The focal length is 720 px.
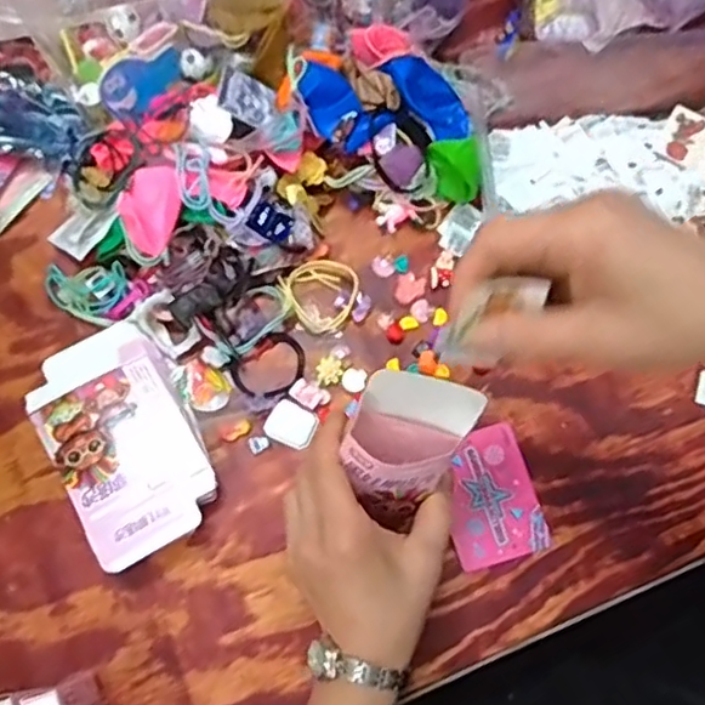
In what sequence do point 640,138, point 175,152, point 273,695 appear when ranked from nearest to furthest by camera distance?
point 273,695
point 175,152
point 640,138

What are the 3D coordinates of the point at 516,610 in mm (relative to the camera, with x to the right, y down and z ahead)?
(105, 166, 447)

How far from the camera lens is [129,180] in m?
0.478

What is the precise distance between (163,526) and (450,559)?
185mm

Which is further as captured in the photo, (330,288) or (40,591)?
(330,288)

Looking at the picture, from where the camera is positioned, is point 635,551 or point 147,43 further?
point 147,43

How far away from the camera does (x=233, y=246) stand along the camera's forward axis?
48.9 centimetres

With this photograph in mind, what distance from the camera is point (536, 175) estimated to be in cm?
53.6

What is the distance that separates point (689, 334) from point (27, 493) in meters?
0.403

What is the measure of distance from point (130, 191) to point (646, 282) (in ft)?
1.074

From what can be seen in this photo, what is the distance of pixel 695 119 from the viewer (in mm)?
545

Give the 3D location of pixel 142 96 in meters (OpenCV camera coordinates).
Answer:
(-0.145, -0.174, 0.511)

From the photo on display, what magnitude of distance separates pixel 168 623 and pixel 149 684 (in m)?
0.039

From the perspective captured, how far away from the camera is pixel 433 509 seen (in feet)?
1.303

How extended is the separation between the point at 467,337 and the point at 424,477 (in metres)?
0.098

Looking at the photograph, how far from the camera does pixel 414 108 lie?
0.504m

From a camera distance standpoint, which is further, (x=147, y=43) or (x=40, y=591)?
(x=147, y=43)

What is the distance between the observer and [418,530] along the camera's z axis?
0.387 m

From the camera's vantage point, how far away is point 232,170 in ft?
1.594

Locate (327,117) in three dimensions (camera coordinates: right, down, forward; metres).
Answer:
(-0.018, -0.158, 0.506)

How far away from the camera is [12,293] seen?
0.512 m

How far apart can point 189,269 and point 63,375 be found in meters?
0.109

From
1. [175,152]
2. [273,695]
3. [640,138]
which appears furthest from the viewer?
[640,138]
